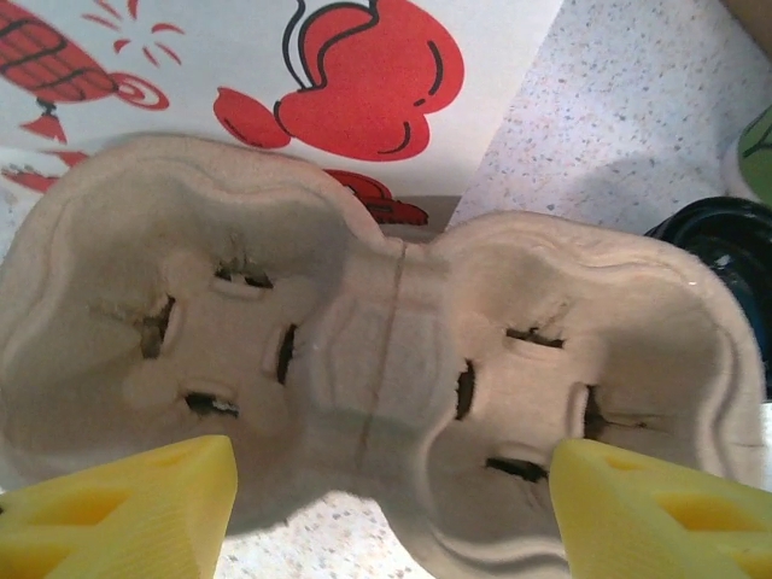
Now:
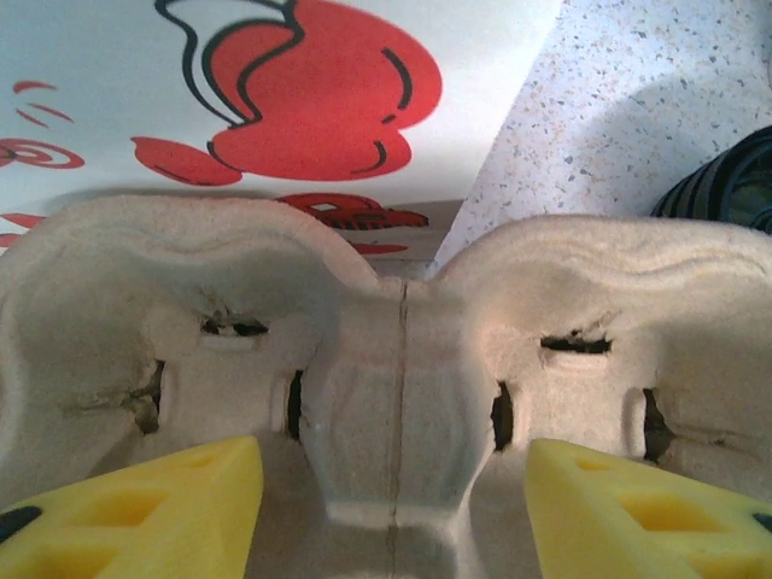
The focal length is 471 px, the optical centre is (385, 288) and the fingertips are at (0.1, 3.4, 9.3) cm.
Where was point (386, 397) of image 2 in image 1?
[377, 328]
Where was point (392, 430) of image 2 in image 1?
[378, 355]
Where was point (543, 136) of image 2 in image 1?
[531, 184]
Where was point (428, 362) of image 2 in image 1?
[415, 308]
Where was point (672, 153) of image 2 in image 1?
[637, 217]
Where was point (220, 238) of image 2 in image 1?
[260, 185]
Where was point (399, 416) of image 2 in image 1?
[385, 345]
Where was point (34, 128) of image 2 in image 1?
[147, 66]
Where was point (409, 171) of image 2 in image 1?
[423, 159]
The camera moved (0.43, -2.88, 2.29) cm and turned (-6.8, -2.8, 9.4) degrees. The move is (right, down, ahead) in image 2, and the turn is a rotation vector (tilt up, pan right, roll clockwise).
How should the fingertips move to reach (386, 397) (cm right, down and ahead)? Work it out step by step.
Match in image 1: (377, 328)
Lens distortion: small
Without the rotation = (377, 328) rotated by (6.8, 2.8, -9.4) degrees = (402, 271)
Parallax in y = 271 − 397 = -126 px
Pixels from centre = 271 − 288 = -17 px
Depth = (focal length × move down − pixels from centre × move ahead) ÷ parallax = (471 × (-2.88) − (-17) × 2.29) ÷ (-126) = (-1356.48 − (-38.93)) ÷ (-126) = -1317.55 ÷ (-126) = 10.5 cm
Right of the camera = (x − centre x) × depth ÷ focal length = (386 − 385) × 10.5 ÷ 471 = 0.0 cm
Down from the camera = (y − centre y) × depth ÷ focal length = (397 − 288) × 10.5 ÷ 471 = 2.4 cm
From the fingertips = (right, down, depth) − fingertips = (0.0, 2.4, 10.5) − (0.1, 3.4, 9.3) = (-0.1, -1.0, 1.2) cm
Between the fingers? no
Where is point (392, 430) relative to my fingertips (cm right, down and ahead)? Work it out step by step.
Match in image 1: (378, 355)
Lens distortion: small
Without the rotation = (378, 355) rotated by (6.8, 2.8, -9.4) degrees = (407, 297)
Parallax in y = 297 − 430 = -133 px
Pixels from centre = 297 − 288 = 9 px
Depth = (focal length × move down − pixels from centre × move ahead) ÷ parallax = (471 × (-2.88) − 9 × 2.29) ÷ (-133) = (-1356.48 − 20.61) ÷ (-133) = -1377.09 ÷ (-133) = 10.4 cm
Right of the camera = (x − centre x) × depth ÷ focal length = (392 − 385) × 10.4 ÷ 471 = 0.2 cm
Down from the camera = (y − centre y) × depth ÷ focal length = (430 − 288) × 10.4 ÷ 471 = 3.1 cm
From the fingertips = (right, down, depth) − fingertips = (0.2, 3.1, 10.4) − (0.1, 3.4, 9.3) = (0.1, -0.3, 1.1) cm
Between the fingers? maybe
